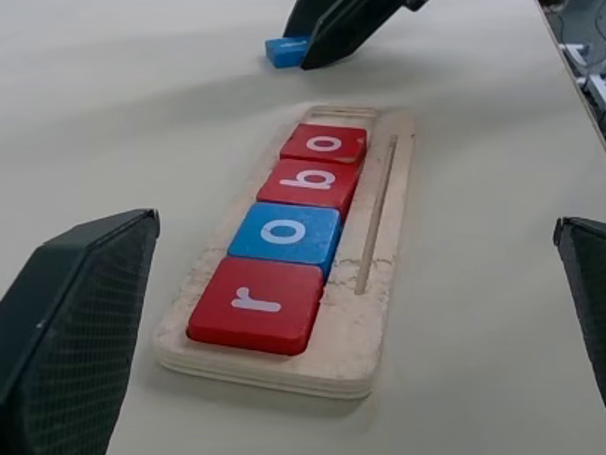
(1) Need to know the nearer one: pixel 545,29 or pixel 325,145.
Solution: pixel 325,145
(2) I'm trying to tell which is farther from the camera, pixel 349,428 or pixel 365,289.
Solution: pixel 365,289
(3) hey which is further back, pixel 271,74 or pixel 416,416
Solution: pixel 271,74
